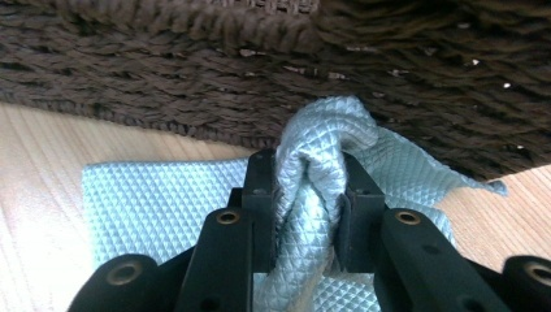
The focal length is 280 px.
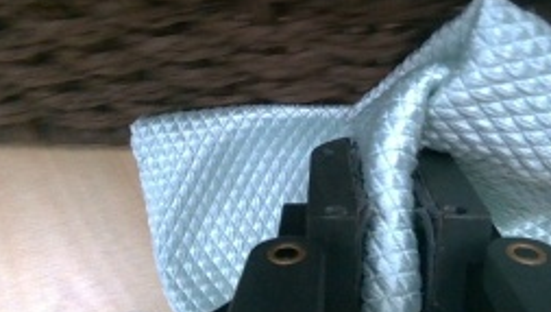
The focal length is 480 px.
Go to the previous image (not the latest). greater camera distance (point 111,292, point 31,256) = point 31,256
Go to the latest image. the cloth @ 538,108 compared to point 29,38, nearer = the cloth @ 538,108
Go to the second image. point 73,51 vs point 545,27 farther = point 73,51
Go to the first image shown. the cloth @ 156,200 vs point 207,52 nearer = point 207,52
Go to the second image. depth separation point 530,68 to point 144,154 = 42 millimetres
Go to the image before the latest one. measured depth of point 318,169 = 77 millimetres
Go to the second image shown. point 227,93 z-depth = 113 millimetres
